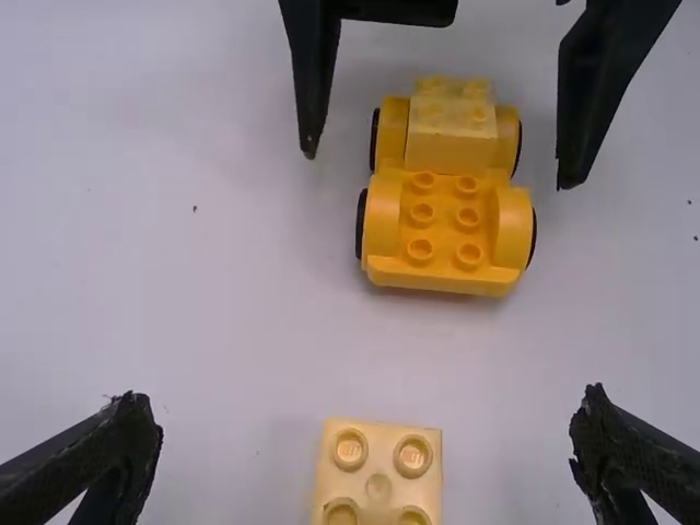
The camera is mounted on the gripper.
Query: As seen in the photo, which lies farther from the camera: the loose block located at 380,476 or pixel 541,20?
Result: pixel 541,20
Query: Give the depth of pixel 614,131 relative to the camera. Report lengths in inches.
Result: about 8 inches
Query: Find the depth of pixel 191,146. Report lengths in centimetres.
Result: about 21 centimetres
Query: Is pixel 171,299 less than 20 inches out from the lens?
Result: yep
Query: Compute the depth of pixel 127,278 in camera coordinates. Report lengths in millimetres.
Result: about 165 millimetres
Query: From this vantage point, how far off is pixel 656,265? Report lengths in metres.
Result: about 0.17 metres
